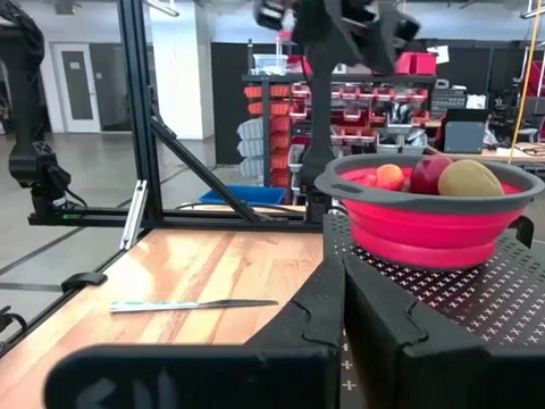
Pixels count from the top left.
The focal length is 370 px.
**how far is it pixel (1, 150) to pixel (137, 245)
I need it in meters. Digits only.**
6.16

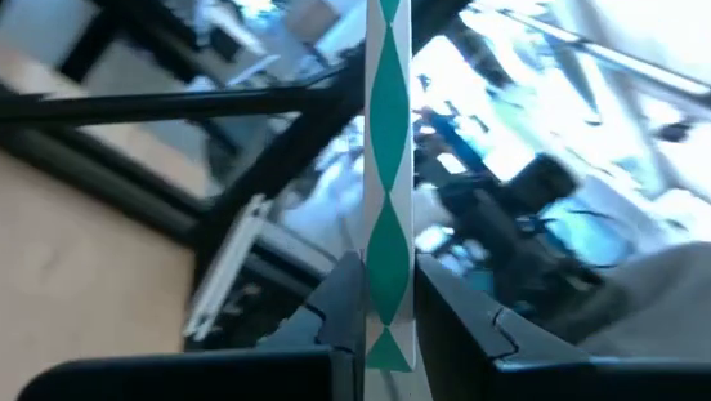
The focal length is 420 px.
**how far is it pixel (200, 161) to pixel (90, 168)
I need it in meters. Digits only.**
0.20

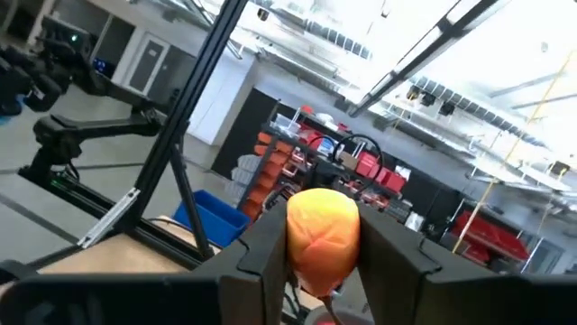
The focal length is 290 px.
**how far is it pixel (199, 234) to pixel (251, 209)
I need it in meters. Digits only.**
2.08

